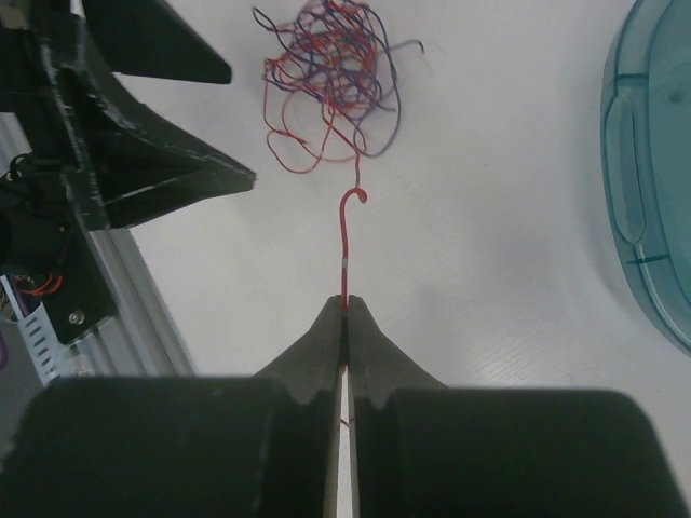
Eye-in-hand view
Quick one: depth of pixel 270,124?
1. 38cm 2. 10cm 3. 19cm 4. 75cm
1

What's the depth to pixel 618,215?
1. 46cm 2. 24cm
2

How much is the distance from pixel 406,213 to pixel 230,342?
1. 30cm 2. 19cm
2

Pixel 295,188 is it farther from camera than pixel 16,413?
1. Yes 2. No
2

